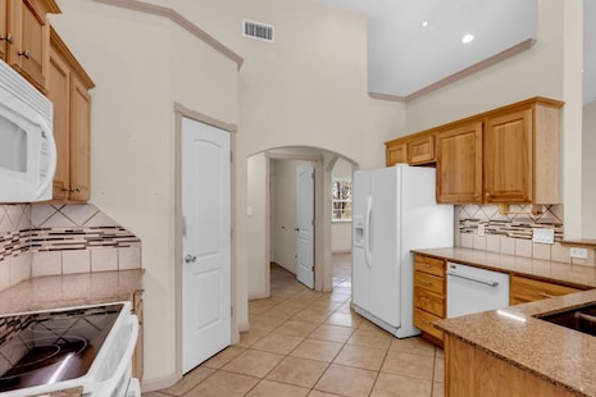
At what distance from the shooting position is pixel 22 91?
51.2 inches

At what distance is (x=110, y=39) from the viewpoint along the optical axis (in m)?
2.55

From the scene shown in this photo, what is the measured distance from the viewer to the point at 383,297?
3.51 m

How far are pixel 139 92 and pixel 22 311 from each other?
1592 millimetres

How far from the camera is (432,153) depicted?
3.51m

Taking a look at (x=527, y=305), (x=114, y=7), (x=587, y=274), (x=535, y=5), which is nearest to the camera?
(x=527, y=305)

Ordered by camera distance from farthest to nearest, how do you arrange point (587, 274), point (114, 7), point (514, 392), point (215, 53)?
point (215, 53) > point (114, 7) > point (587, 274) > point (514, 392)

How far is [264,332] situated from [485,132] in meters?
3.02

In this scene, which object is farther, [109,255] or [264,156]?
[264,156]

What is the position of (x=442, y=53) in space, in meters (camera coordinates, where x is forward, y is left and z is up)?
(5.03, -2.30, 2.28)

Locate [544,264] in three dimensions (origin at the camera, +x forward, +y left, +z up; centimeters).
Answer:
(256, -206, -55)

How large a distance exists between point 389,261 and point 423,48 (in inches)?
137

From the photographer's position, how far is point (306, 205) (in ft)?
18.2

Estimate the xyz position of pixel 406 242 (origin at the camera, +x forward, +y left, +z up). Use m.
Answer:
(3.35, -1.15, -0.46)

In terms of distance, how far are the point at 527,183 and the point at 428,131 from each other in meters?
1.26

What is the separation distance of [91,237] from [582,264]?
3.72 m

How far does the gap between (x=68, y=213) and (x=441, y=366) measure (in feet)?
10.2

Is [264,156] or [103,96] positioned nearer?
[103,96]

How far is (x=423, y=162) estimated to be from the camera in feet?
11.9

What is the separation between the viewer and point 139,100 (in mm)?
2595

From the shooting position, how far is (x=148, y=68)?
8.59 ft

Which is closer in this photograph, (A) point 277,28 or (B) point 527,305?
(B) point 527,305

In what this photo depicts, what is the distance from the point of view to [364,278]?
3.87m
